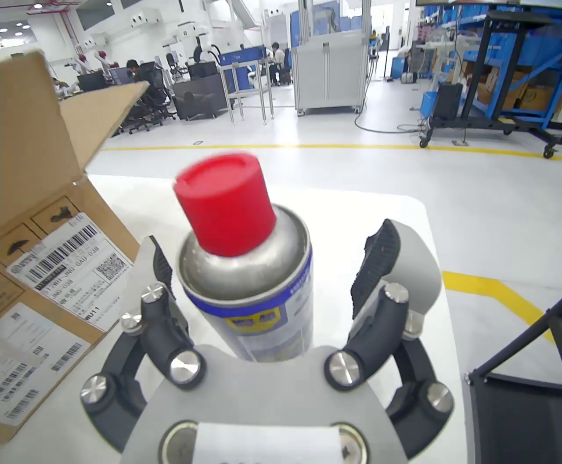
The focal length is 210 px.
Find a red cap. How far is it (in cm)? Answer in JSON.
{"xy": [221, 193], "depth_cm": 6.9}
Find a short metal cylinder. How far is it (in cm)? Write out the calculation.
Pixel: (254, 297)
Edges: (199, 308), (311, 272)
Size in pixels = √((311 - 199)² + (308 - 272)²) = 118 px
True size ≈ 5.1 cm
Depth = focal length · true size / size in pixels = 210 · 5.1 / 118 = 9.1 cm
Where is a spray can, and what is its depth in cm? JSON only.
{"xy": [244, 260], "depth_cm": 8.6}
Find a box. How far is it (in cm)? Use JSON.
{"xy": [67, 253], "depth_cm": 18.9}
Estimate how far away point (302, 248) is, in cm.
9.5
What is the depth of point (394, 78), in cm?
458.0
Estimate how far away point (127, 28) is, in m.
4.856
